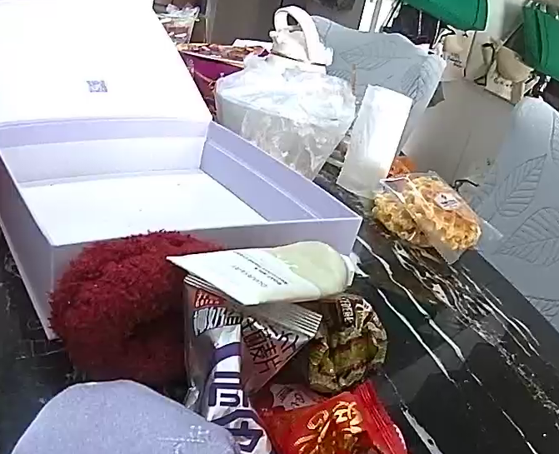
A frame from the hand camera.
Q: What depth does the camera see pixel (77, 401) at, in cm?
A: 9.3 cm
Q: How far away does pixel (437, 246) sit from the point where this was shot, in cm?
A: 45.6 cm
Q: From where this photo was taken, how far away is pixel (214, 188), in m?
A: 0.488 m
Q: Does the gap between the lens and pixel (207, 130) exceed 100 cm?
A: no
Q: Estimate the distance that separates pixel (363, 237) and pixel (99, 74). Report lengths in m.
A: 0.298 m
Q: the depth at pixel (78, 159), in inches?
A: 17.4 in
